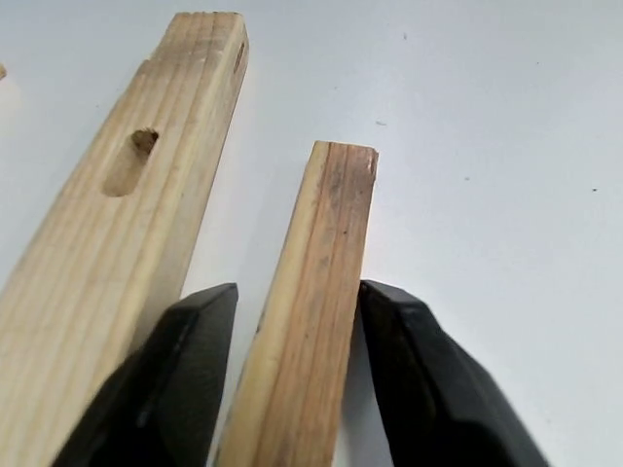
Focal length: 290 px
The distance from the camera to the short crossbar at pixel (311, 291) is 8.4cm.
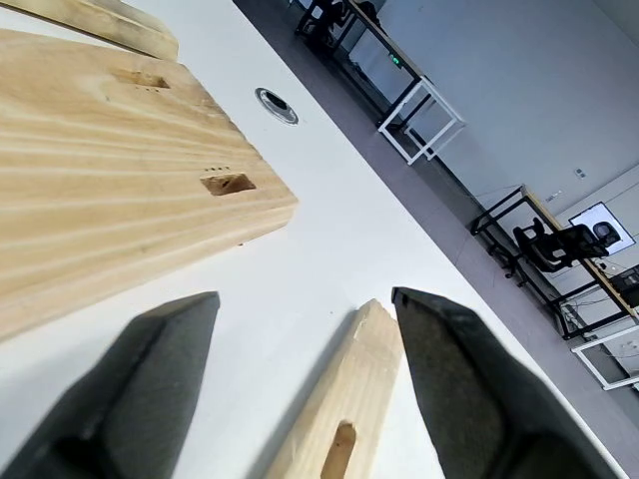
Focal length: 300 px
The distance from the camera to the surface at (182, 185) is 15.8cm.
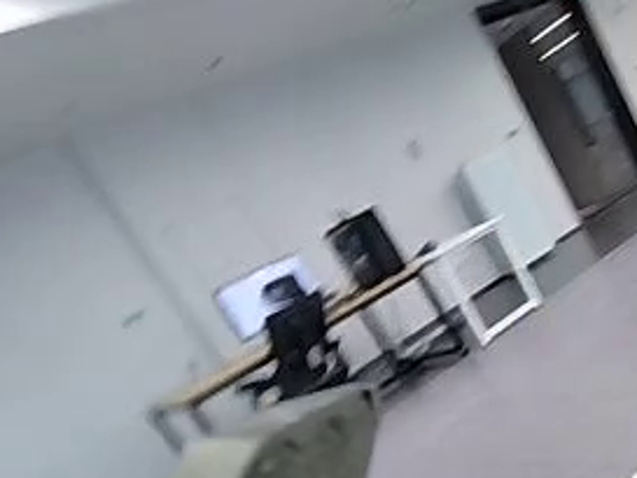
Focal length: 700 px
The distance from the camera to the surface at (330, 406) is 8.5cm.
